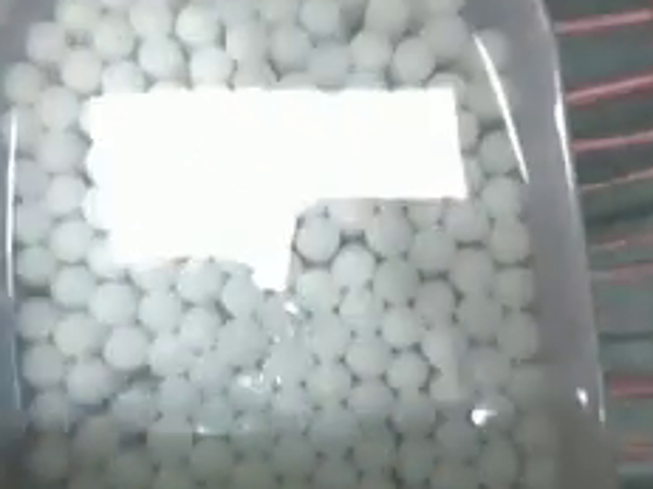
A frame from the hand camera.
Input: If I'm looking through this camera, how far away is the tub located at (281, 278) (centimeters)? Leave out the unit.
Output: 9.6
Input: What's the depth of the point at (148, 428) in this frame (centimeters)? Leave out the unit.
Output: 9.4
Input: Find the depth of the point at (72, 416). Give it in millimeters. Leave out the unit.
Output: 93
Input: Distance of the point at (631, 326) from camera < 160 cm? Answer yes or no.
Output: yes
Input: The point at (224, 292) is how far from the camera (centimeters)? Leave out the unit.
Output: 9.6
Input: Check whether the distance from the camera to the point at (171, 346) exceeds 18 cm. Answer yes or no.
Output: no
